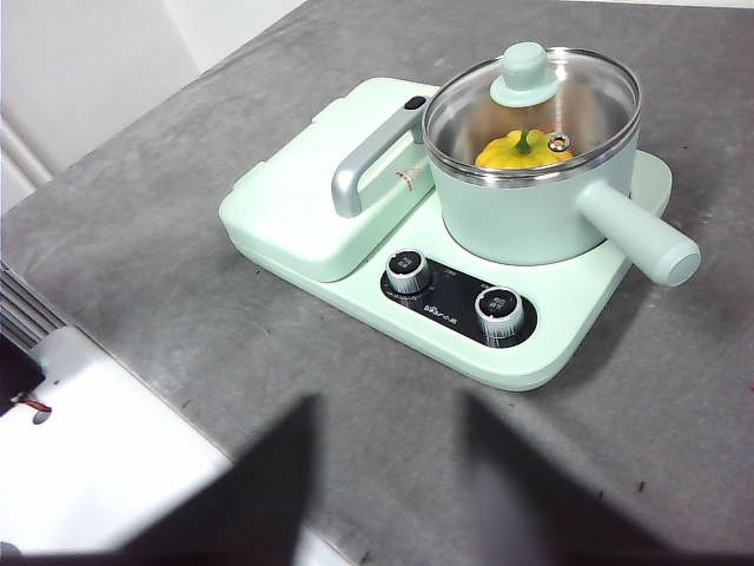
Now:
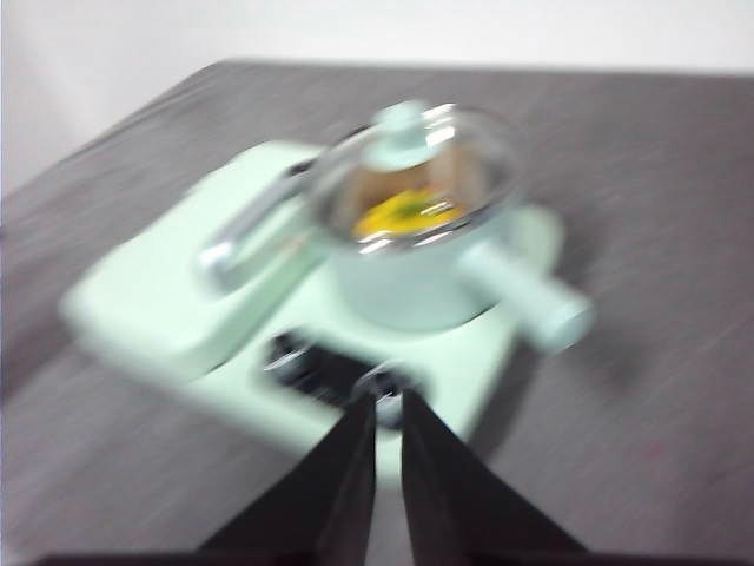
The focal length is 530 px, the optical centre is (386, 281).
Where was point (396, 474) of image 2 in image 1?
[501, 382]
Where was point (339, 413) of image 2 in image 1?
[450, 328]
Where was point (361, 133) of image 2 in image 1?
[481, 70]
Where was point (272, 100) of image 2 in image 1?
[381, 31]
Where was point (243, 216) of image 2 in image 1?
[366, 147]
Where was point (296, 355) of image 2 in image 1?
[411, 275]
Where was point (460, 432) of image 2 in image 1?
[557, 354]
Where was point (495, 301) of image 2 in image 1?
[601, 240]
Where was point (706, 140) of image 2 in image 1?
out of view
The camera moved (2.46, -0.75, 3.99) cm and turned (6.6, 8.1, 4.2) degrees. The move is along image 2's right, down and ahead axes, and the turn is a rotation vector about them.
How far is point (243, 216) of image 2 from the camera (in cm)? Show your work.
Match in image 1: (366, 147)
Lens distortion: small
Without the rotation = (366, 147) rotated by (-6.6, -8.1, -4.2) degrees = (284, 213)
Parallax in x = 284 - 243 = 41 px
Pixels from centre = 284 - 386 = -102 px
Depth = (focal length · move right - pixels from centre · move ahead) / parallax = (530 · 2.46 - (-102) · 3.99) / 41 = (1303.8 - (-406.98)) / 41 = 1710.78 / 41 = 41.7 cm
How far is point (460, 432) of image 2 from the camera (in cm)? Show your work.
Match in image 1: (557, 354)
Lens distortion: small
Without the rotation = (557, 354) rotated by (-6.6, -8.1, -4.2) degrees = (487, 404)
Parallax in y = 404 - 432 = -28 px
Pixels from centre = 404 - 281 = 123 px
Depth = (focal length · move down - pixels from centre · move ahead) / parallax = (530 · (-0.75) - 123 · 3.99) / (-28) = (-397.5 - 490.77) / (-28) = -888.27 / (-28) = 31.7 cm
